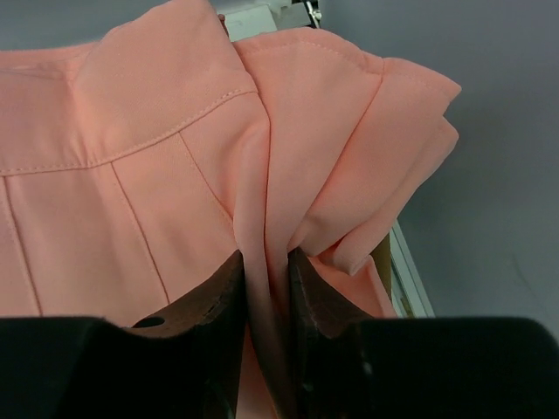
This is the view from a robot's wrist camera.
[request] Estimate depth: the pink cloth @ column 166, row 157. Use a full sentence.
[reply] The camera sees the pink cloth @ column 166, row 157 at a depth of 6.6 in.
[request] How far is pixel column 310, row 186 from where the picture was taken? Use a full sentence.
[reply] Pixel column 310, row 186 sits 5.7 in from the camera.
[request] Order pixel column 71, row 81 and pixel column 321, row 160 by distance to the camera: which is closest? Use a full sentence.
[reply] In this photo, of pixel column 71, row 81 and pixel column 321, row 160, the one closer to the camera is pixel column 321, row 160.
[request] I need the actual distance from the pink cloth @ column 166, row 157 to pixel column 441, row 337, not the on-screen one. Use a full sentence.
[reply] Going straight from the pink cloth @ column 166, row 157 to pixel column 441, row 337 covers 6.2 in.
[request] Between pixel column 389, row 153 and pixel column 441, row 337, which is nearer the lens? Use a full sentence.
[reply] Of pixel column 441, row 337 and pixel column 389, row 153, the shallower in depth is pixel column 441, row 337.
